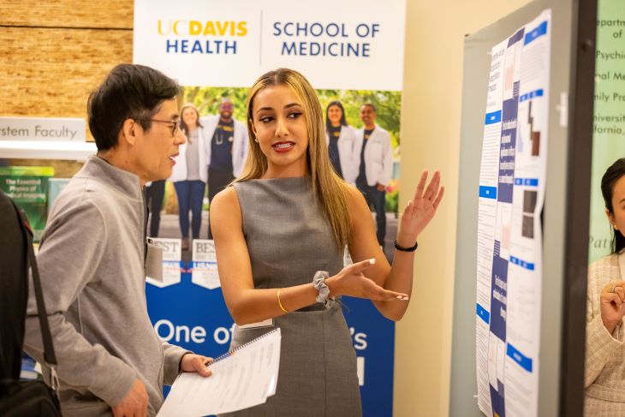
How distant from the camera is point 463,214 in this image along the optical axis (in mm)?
2227

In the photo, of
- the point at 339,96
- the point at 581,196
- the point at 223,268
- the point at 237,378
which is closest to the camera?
the point at 581,196

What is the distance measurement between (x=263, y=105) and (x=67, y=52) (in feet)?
6.93

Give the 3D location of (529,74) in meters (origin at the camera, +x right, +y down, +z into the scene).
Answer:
(0.49, -0.30, 1.47)

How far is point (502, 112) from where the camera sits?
5.63 feet

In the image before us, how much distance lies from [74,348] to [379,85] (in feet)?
7.44

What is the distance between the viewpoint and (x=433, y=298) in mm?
3803

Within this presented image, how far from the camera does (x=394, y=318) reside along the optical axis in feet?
7.16

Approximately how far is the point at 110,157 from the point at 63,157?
193 centimetres

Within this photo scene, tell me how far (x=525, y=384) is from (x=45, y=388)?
3.41 ft

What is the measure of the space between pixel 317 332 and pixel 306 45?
1763 mm

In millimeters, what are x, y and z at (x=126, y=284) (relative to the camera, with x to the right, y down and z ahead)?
(-446, 183, 1551)

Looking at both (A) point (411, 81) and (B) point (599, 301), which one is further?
(A) point (411, 81)

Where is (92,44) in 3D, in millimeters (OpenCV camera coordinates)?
(-1261, -939, 3717)

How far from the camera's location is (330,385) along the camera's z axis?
2.02 m

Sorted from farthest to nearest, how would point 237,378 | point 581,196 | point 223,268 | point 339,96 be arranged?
point 339,96, point 223,268, point 237,378, point 581,196

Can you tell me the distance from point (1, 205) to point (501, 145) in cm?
122

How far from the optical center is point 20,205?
3.41m

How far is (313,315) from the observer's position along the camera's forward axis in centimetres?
204

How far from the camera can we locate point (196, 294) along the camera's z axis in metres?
3.37

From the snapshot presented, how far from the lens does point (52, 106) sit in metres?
3.75

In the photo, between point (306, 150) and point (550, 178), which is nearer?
point (550, 178)

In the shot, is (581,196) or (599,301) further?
(599,301)
